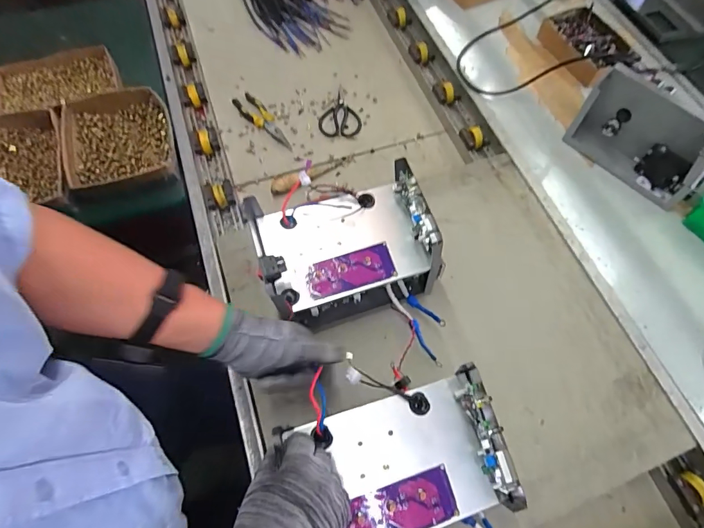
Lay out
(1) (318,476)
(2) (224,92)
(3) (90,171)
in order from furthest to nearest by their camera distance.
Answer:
(2) (224,92), (3) (90,171), (1) (318,476)

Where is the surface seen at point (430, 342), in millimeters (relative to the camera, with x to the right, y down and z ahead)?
(128, 126, 647)

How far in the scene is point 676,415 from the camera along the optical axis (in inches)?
23.09

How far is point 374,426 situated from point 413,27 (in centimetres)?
99.0

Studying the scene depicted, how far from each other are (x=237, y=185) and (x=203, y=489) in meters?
0.635

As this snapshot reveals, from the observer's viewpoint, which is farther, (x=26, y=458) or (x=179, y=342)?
(x=179, y=342)

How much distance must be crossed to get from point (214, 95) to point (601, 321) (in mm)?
943

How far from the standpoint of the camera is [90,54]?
0.889 m

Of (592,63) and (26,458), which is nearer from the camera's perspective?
(26,458)

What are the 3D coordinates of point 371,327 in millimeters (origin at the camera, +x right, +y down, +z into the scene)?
(35, 102, 657)

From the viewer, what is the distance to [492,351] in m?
0.642

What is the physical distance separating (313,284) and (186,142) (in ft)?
1.572

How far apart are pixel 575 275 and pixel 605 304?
2.64 inches

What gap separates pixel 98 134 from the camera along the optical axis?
82.8 centimetres

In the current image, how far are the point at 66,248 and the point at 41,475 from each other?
0.646ft

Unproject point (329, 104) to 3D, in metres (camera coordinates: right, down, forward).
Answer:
(-0.049, -0.382, 0.989)

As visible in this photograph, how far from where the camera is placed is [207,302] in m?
0.461

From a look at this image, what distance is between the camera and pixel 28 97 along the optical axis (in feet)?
2.806

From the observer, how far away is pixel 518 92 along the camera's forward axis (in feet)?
2.941

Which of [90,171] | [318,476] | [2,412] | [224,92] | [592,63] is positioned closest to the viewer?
[2,412]

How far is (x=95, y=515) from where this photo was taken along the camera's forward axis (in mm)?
297

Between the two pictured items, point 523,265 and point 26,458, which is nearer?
point 26,458

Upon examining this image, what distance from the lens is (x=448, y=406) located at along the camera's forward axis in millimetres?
487
